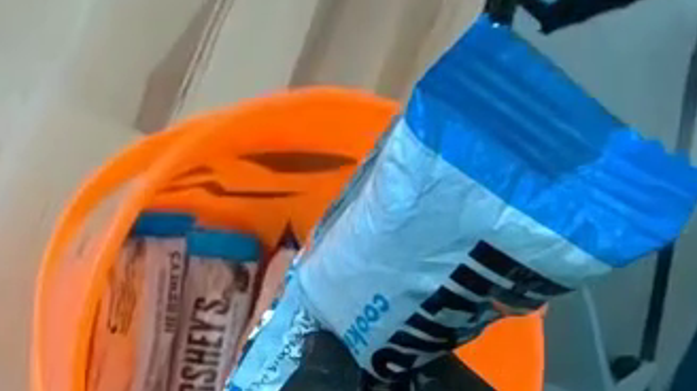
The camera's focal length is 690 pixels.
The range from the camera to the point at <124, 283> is 25.4 cm.
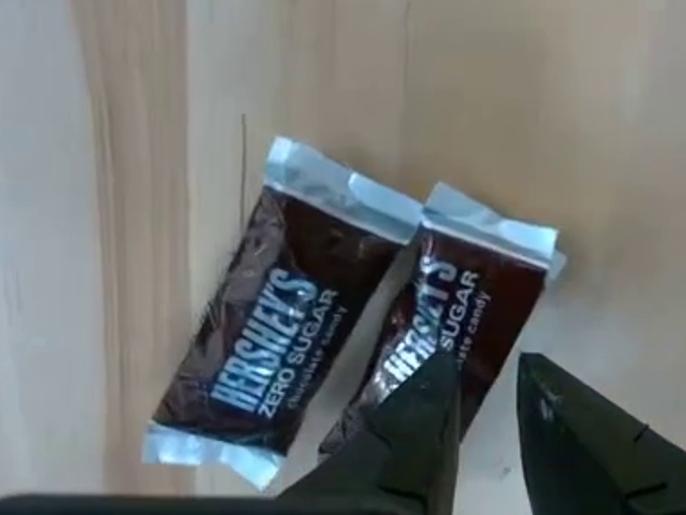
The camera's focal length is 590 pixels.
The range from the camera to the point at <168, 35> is 12.2 cm.
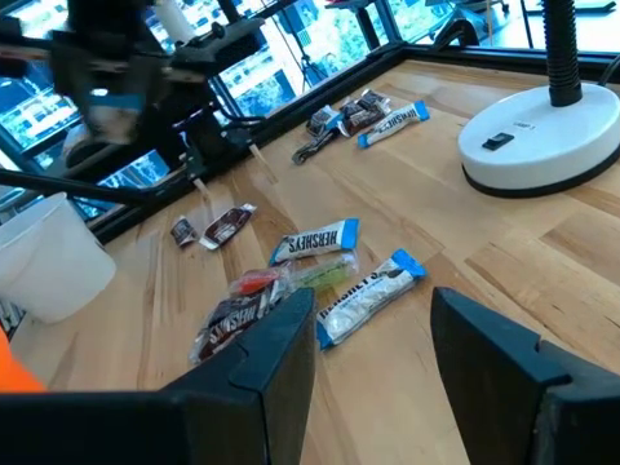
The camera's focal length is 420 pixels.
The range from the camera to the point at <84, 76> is 36.6 cm.
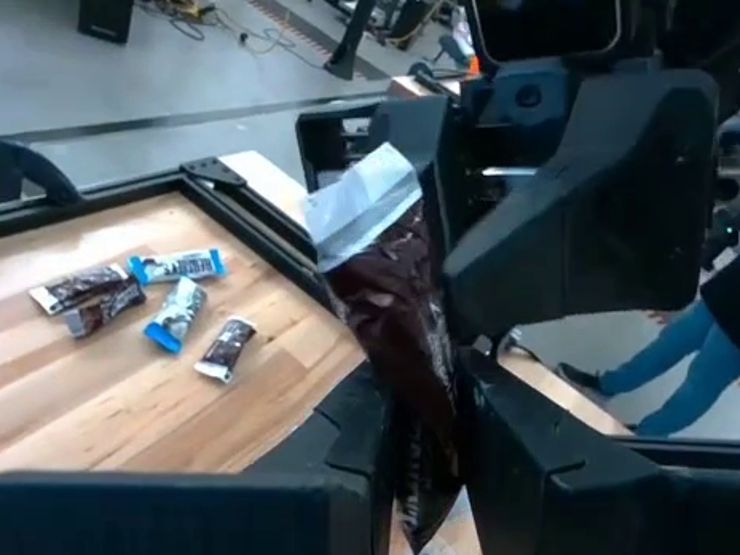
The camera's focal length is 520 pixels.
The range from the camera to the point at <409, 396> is 8.3 cm.
